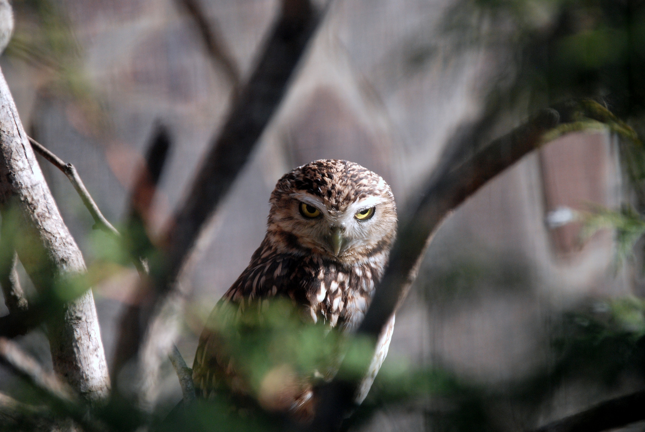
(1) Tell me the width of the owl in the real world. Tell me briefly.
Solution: A grasp on the owl requires a jaw opening of about 0.108 m.
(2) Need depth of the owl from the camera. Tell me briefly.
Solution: From the lens, the owl is about 0.370 m away.
